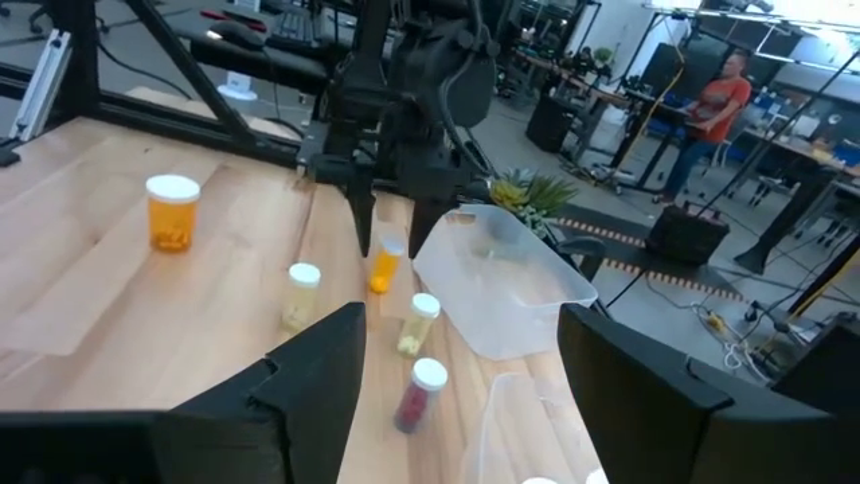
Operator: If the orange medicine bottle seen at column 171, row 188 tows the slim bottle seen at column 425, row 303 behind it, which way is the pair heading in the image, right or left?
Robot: Left.
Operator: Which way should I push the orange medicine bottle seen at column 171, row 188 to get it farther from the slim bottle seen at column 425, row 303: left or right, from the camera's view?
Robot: Left.
